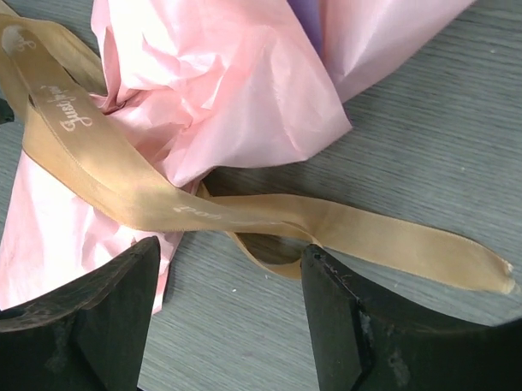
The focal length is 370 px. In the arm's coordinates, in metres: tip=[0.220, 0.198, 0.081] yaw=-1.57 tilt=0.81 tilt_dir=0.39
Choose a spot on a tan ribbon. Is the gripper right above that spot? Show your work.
Tan ribbon: pixel (48, 68)
Spot straight below the gripper: (250, 234)
Offset right in the image ≈ -0.114 m
Offset up in the image ≈ 0.083 m
Image right, in the arm's axes = (cos(yaw), sin(yaw)) = (cos(-1.57), sin(-1.57)) = (0.001, -1.000)
Image up, in the arm's axes = (-sin(yaw), cos(yaw)) = (1.000, 0.001)
Move = offset right × image right + offset up × image up = -0.114 × (0.001, -1.000) + 0.083 × (1.000, 0.001) = (0.083, 0.114) m
Goal = tip + move = (0.220, 0.198) + (0.083, 0.114) = (0.303, 0.312) m
Distance to move = √(0.083² + 0.114²) = 0.141 m
Lined up (within 0.02 m)? 0.141 ≥ 0.02, so no
